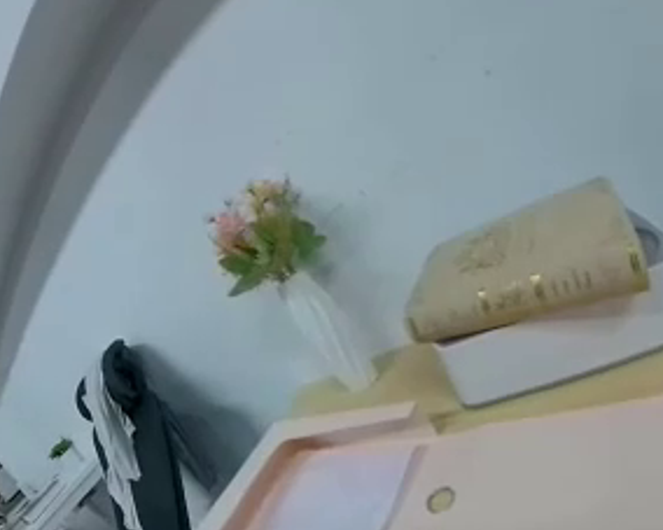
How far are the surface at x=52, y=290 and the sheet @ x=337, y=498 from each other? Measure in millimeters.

991

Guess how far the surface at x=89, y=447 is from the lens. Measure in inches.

47.5

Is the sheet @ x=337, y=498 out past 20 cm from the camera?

yes

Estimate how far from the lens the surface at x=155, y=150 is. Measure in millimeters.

610

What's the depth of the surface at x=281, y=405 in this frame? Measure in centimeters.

75.0

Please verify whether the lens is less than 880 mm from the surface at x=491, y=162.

yes

